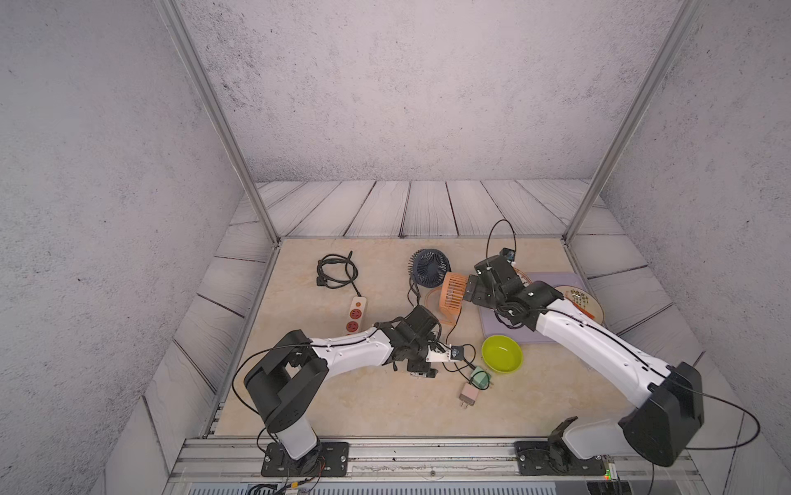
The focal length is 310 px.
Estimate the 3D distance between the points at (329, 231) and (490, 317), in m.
0.705
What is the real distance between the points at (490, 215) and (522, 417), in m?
0.694
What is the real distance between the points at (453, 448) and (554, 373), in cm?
36.0
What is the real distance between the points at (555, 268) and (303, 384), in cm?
99.1
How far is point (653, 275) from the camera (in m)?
0.857
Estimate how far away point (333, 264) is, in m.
1.143
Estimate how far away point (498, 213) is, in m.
1.182
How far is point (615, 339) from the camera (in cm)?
47.3
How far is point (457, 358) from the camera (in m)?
0.741
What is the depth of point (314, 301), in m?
1.052
